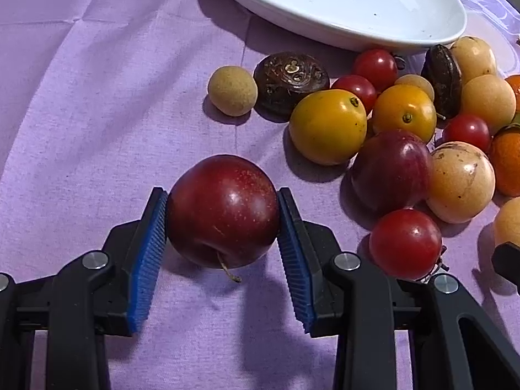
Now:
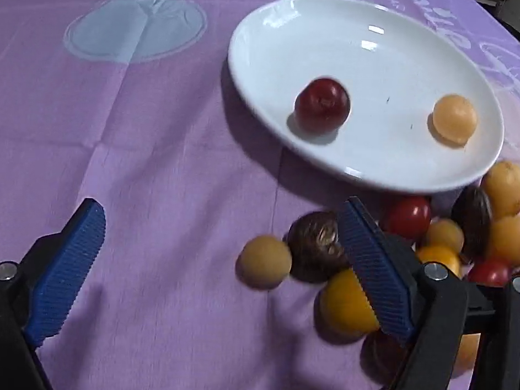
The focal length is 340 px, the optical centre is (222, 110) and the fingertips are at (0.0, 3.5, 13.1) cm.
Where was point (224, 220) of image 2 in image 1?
[193, 67]
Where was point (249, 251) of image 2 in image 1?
[216, 75]
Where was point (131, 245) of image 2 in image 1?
[103, 89]
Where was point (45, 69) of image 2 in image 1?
out of view
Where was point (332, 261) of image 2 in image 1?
[298, 87]
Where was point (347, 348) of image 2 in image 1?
[325, 186]
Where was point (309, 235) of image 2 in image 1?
[275, 66]
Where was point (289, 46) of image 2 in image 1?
out of view
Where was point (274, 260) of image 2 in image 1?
[241, 80]
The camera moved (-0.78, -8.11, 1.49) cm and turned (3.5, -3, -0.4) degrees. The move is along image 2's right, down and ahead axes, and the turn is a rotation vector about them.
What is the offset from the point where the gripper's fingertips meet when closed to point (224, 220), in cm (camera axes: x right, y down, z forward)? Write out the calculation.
Match in image 1: (193, 67)
Lens distortion: small
Corrected for the turn = (193, 67) rotated by (-3.5, 3, 0.4) degrees = (211, 88)
Parallax in y = 88 - 220 = -132 px
Pixels from centre = 88 - 110 = -22 px
Depth = (focal length * move down - pixels from centre * move ahead) / parallax = (340 * (-8.11) - (-22) * 1.49) / (-132) = (-2757.4 - (-32.78)) / (-132) = -2724.62 / (-132) = 20.6 cm
Right of the camera ≈ 0.1 cm
Down from the camera ≈ 6.9 cm
Offset = (right, down, depth) - fingertips = (0.1, 6.9, 20.6) - (0.0, 3.5, 13.1) = (0.1, 3.4, 7.5) cm
Between the fingers? no
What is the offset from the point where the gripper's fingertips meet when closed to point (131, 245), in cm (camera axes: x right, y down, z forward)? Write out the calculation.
Match in image 1: (103, 89)
Lens distortion: too large to triangulate
Estimated depth ≈ 18.5 cm
Right of the camera ≈ -5.4 cm
Down from the camera ≈ 8.0 cm
Offset = (right, down, depth) - fingertips = (-5.4, 8.0, 18.5) - (0.0, 3.5, 13.1) = (-5.4, 4.5, 5.4) cm
Between the fingers? no
